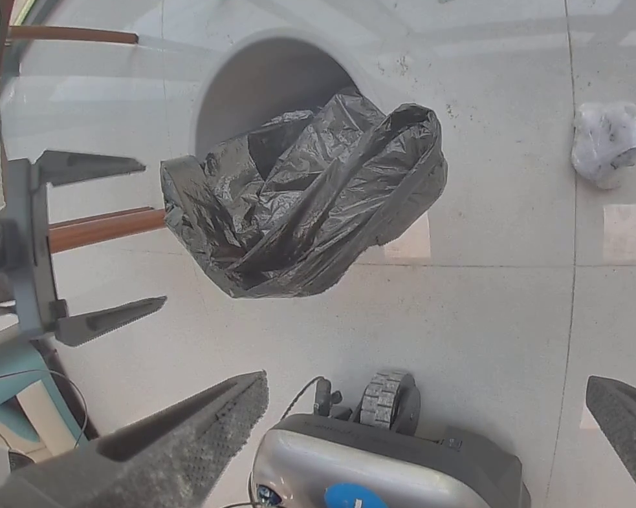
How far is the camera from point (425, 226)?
0.488 meters

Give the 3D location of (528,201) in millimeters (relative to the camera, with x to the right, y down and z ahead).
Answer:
(282, -69, 389)

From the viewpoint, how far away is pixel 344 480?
419 millimetres

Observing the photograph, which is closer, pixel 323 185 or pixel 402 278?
pixel 323 185

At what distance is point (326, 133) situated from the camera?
0.810 ft

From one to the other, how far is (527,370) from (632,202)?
31.8 cm

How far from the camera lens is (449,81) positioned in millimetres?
398

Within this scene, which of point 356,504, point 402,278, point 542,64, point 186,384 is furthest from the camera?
point 186,384

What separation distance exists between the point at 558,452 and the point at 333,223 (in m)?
0.644

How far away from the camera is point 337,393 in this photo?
63.0cm

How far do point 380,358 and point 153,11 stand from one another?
92.6 centimetres

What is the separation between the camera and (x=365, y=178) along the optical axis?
199mm

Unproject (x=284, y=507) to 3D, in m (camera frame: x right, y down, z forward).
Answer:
(-0.081, 0.406, 0.495)

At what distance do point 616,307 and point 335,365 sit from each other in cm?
53.1

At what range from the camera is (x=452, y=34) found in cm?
37.4

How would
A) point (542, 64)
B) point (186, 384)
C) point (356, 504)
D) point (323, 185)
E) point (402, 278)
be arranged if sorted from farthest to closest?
point (186, 384) > point (402, 278) > point (356, 504) > point (542, 64) > point (323, 185)

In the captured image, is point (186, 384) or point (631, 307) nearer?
point (631, 307)

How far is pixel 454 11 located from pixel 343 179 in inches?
14.22

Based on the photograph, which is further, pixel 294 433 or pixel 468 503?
pixel 294 433

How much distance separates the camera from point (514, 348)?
1.527ft

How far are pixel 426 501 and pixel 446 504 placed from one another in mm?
26

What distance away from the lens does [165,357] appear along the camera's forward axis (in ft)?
3.647

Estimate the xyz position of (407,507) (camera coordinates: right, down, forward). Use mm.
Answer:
(91, 332, 374)
